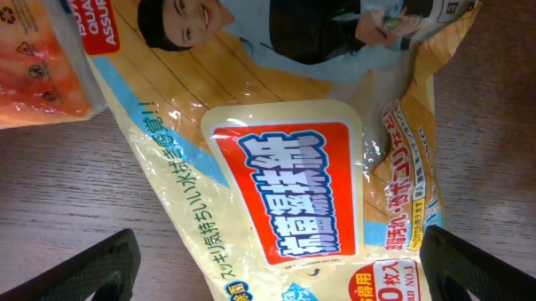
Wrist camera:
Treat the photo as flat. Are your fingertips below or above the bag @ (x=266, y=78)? Below.
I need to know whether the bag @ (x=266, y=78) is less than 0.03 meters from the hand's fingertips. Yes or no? No.
